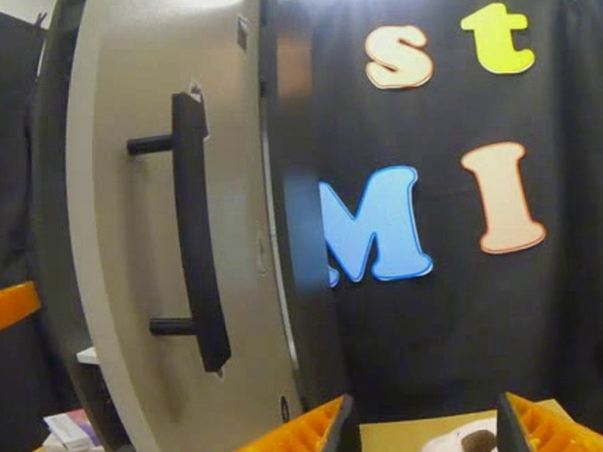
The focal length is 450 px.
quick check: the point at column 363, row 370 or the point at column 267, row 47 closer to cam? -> point at column 267, row 47
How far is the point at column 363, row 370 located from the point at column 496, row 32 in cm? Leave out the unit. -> 109.1
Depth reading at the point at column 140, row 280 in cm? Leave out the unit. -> 20.8
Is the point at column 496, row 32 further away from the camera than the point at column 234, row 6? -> Yes.
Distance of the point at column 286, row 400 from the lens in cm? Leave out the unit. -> 44.5
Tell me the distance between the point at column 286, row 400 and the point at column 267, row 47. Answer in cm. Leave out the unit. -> 46.4
